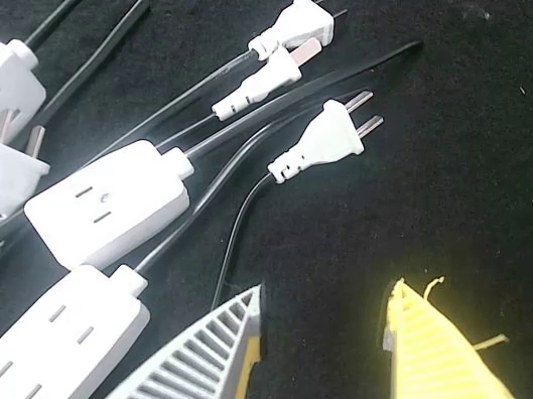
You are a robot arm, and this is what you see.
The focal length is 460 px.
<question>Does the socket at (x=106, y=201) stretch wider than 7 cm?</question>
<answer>no</answer>
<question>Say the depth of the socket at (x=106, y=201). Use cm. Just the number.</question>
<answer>16.4</answer>
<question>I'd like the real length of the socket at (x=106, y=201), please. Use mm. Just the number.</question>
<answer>54</answer>
